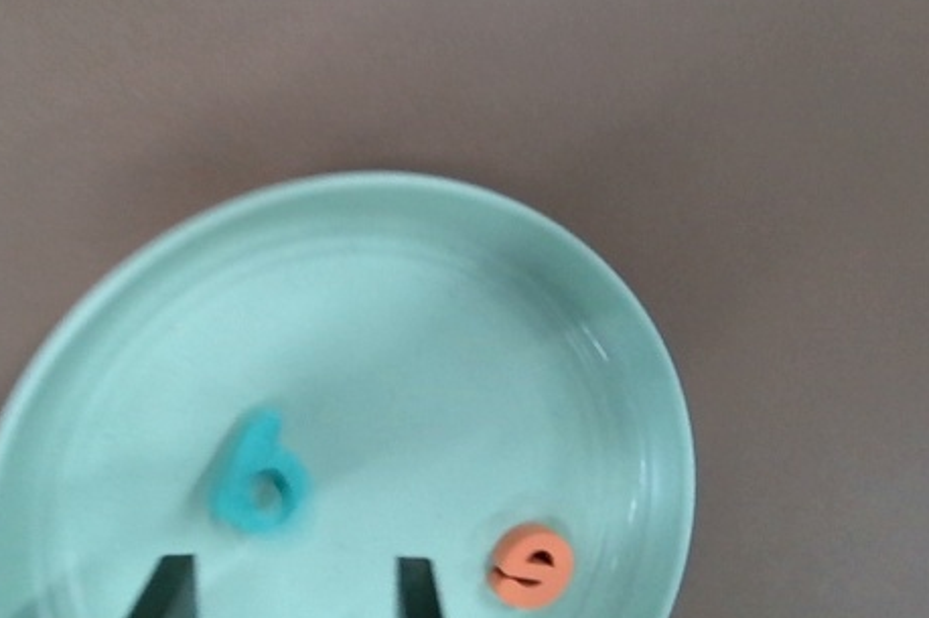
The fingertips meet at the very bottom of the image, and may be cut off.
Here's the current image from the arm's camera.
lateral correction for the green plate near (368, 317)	Right.
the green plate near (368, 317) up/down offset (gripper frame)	Up: 2 in.
